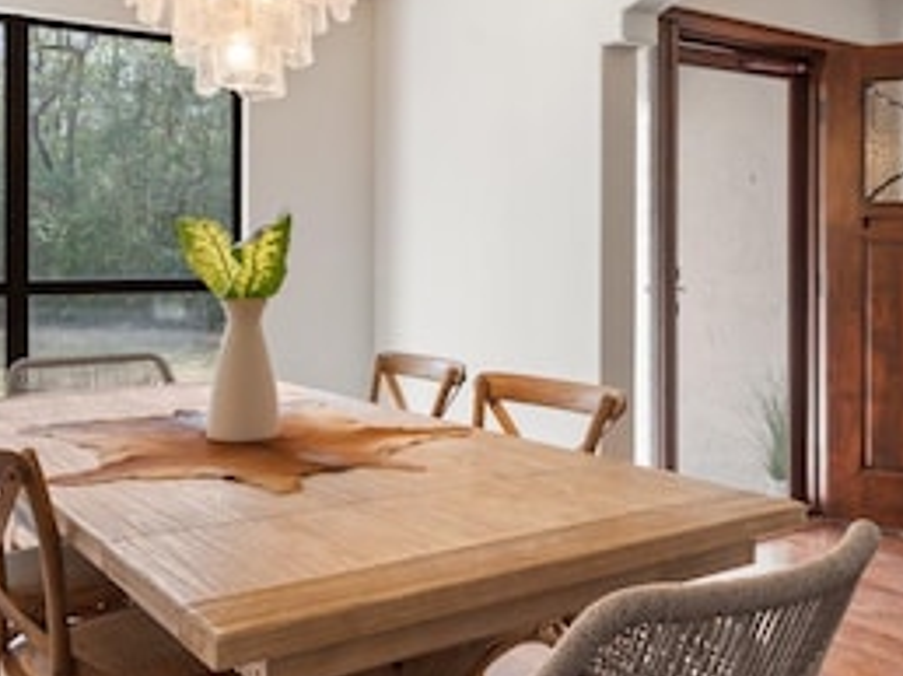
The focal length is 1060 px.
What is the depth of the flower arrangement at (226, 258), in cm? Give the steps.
Endpoints: (177, 241), (291, 241)
True size ≈ 22.6 cm
Size in pixels = 291 - 177 = 114 px
Distance from the camera = focal length × true size / size in pixels = 1060 × 22.6 / 114 = 210.1 cm
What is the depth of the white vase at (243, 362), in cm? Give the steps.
Endpoints: (243, 298), (242, 443)
True size ≈ 29.5 cm
Size in pixels = √((243 - 242)² + (443 - 298)²) = 145 px
Distance from the camera = focal length × true size / size in pixels = 1060 × 29.5 / 145 = 215.7 cm
